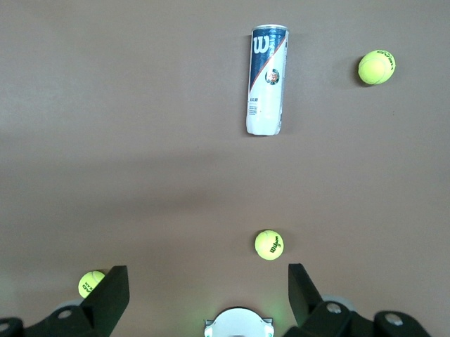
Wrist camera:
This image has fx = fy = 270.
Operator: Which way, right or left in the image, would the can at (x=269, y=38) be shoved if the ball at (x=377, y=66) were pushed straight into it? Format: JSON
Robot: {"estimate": "left"}
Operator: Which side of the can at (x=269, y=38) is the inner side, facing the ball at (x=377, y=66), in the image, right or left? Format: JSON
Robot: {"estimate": "right"}
